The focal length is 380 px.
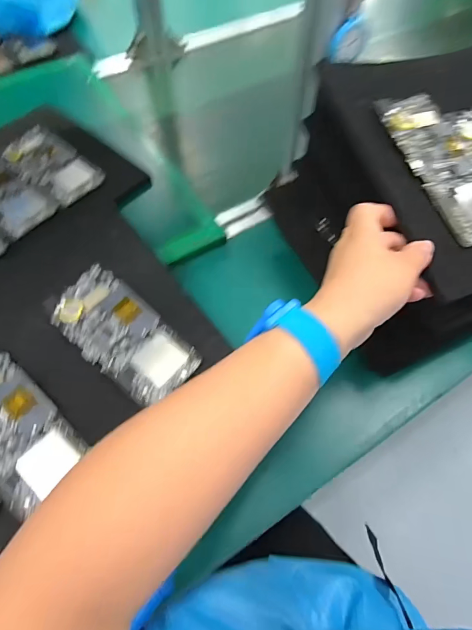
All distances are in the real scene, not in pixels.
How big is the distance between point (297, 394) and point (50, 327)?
0.859 feet

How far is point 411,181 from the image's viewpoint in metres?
0.332

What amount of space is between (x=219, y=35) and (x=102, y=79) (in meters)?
0.247

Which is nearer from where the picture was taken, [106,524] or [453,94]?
[106,524]

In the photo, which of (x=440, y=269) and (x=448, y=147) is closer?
(x=440, y=269)

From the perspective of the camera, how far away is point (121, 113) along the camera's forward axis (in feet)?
2.146

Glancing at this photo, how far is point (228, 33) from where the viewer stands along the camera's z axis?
2.384 ft

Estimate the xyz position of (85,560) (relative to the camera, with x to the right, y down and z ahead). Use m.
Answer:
(-0.068, 0.111, 0.171)

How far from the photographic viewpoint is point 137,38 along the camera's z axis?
67.5 cm

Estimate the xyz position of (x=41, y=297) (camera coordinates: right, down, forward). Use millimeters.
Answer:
(-198, -17, 384)

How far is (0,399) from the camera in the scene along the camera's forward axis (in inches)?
13.48

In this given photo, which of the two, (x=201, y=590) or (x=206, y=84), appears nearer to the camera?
(x=201, y=590)

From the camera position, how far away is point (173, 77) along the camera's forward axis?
0.722 m

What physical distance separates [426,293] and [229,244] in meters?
0.253

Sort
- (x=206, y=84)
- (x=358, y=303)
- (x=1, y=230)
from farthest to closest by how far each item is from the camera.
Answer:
(x=206, y=84), (x=1, y=230), (x=358, y=303)

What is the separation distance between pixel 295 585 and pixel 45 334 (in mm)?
338

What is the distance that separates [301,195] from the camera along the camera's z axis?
1.479 feet

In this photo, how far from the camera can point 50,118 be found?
0.543m

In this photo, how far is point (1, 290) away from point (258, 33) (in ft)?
2.261

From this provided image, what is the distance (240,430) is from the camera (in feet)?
0.720

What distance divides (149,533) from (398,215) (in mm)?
294

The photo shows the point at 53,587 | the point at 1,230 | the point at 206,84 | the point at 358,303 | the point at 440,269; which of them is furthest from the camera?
the point at 206,84

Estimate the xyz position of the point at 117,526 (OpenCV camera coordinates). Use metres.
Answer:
(-0.058, 0.102, 0.182)
